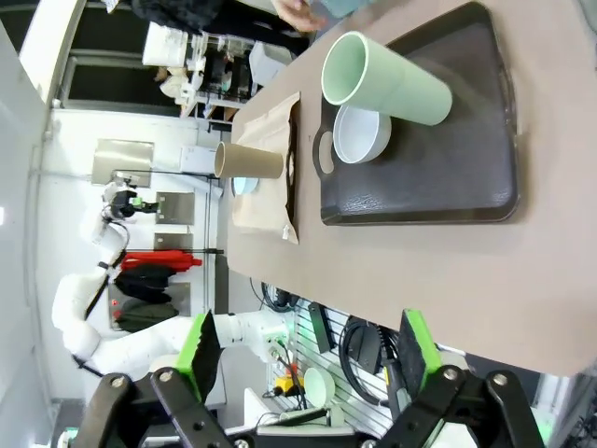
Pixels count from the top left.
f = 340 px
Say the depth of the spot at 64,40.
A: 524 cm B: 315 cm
B
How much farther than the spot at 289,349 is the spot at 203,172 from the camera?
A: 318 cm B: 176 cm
A
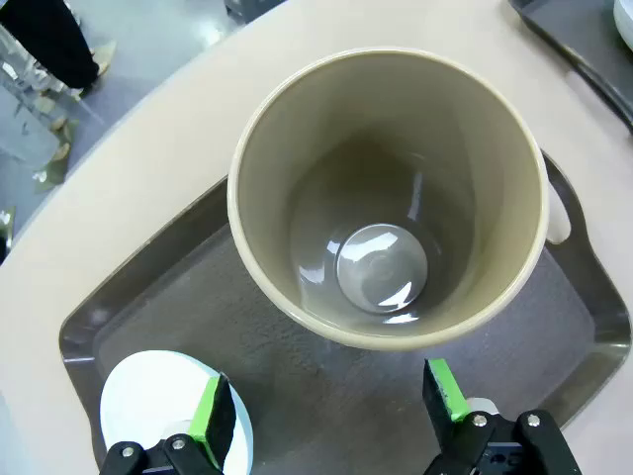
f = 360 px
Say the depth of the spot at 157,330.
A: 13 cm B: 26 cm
B
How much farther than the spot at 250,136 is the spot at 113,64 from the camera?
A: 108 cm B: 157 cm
B
